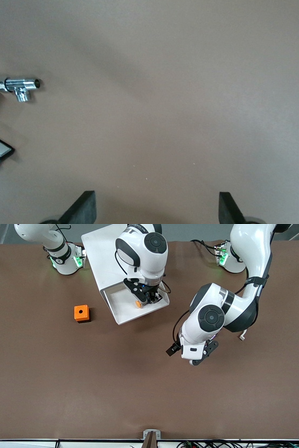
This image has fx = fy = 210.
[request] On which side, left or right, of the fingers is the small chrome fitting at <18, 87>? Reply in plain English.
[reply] left
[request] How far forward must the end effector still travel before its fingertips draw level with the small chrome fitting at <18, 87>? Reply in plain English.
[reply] Approx. 174 millimeters.
